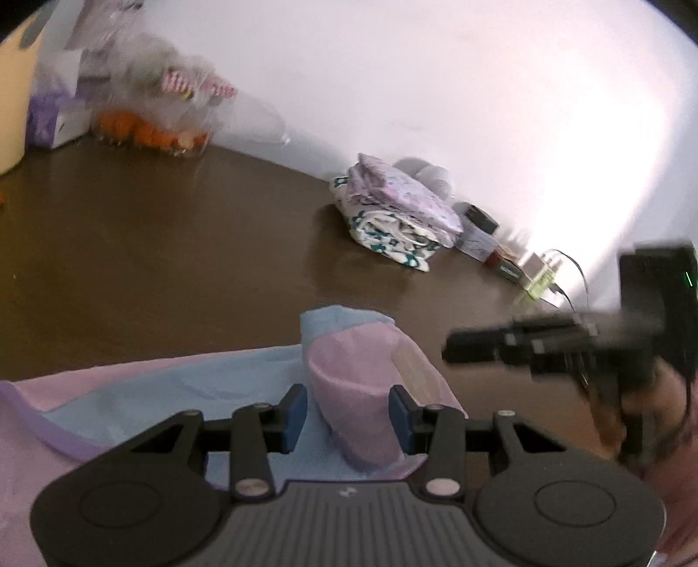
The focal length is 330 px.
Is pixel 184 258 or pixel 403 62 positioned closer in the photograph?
pixel 184 258

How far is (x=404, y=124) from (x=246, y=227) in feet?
1.327

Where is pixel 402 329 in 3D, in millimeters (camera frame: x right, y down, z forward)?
(55, 14, 329)

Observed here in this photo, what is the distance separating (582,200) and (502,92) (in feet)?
1.417

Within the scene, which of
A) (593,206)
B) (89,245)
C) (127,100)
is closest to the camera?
(89,245)

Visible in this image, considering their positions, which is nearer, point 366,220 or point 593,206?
point 366,220

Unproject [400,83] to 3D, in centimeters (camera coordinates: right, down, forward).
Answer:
(9.4, -42.8, 47.8)

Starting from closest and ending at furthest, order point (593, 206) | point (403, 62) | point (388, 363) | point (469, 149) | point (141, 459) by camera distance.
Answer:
point (141, 459) < point (388, 363) < point (403, 62) < point (469, 149) < point (593, 206)

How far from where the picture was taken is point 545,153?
0.606 metres

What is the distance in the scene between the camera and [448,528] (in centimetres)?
4.6

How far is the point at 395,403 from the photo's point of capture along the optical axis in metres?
0.127

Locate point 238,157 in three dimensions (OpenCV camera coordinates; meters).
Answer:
(-0.189, -0.268, 0.479)

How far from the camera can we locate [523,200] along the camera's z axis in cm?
69.2

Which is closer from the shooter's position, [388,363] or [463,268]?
[388,363]

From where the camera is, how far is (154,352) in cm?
17.6

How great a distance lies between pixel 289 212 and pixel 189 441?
37.2cm

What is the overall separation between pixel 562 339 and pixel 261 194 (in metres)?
0.391

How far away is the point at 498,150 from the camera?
0.595 m

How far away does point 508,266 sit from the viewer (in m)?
0.688

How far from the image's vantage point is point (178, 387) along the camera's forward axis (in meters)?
0.163

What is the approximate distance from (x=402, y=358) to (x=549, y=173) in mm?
771

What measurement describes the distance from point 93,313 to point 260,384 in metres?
0.128

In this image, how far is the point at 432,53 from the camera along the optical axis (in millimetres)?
441
